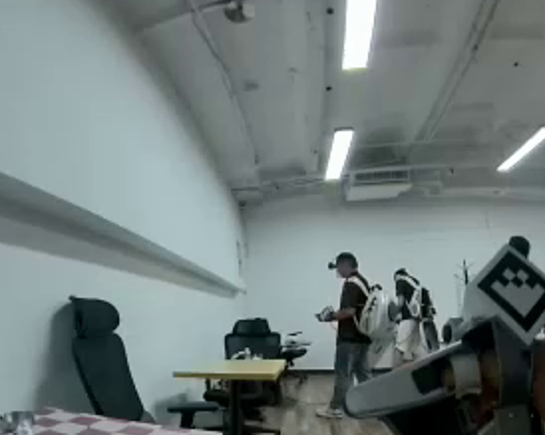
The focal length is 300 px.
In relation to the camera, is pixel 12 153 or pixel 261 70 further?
pixel 261 70

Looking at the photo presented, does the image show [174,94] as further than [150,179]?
Yes

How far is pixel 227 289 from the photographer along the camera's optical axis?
3948mm

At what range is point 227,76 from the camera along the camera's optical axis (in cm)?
290.0

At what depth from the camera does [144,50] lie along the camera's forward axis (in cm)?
211.7

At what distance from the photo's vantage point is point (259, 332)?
105.10 inches

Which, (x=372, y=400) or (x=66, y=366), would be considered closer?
(x=372, y=400)

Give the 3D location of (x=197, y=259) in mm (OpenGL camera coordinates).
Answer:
(-572, -317, -2376)

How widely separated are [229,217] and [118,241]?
2796 millimetres

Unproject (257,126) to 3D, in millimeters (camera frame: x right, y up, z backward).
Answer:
(-137, 1082, -3854)

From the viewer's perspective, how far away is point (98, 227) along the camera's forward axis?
117.9 centimetres

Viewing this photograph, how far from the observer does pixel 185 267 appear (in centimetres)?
232.1

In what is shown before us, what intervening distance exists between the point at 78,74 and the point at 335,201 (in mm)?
4756

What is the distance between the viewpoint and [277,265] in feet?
16.851

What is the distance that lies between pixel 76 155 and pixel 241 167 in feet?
11.608

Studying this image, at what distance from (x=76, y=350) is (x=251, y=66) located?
2.910 meters

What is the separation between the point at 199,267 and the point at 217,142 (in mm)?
1895

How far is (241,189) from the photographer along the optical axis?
5.128 m

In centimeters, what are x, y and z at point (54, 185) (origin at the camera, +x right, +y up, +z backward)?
(-67.2, 15.1, -82.8)

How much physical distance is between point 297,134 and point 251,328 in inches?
99.78

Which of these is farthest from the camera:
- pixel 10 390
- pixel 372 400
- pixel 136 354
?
pixel 136 354

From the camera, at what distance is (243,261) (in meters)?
5.096

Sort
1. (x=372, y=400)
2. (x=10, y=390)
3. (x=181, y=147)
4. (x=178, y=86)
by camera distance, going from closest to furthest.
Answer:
(x=372, y=400), (x=10, y=390), (x=181, y=147), (x=178, y=86)
